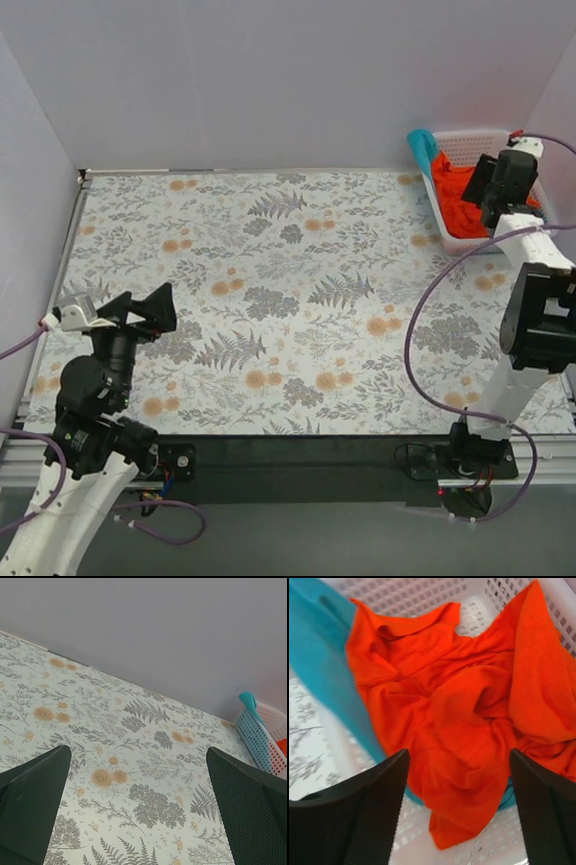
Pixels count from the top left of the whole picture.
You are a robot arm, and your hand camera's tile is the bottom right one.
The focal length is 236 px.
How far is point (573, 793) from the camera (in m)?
0.08
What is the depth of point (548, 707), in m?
0.20
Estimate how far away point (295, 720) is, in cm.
33.9
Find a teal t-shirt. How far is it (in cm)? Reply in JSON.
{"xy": [311, 644], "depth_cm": 23.3}
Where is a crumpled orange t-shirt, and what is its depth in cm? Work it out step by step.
Pixel: (466, 709)
Edges: (379, 737), (559, 638)
Span in the image = √((559 - 379)² + (737 - 638)²) = 205 px
True span ≈ 19.7 cm
Distance from the camera = focal length × true span / span in the image = 236 × 19.7 / 205 = 22.7 cm
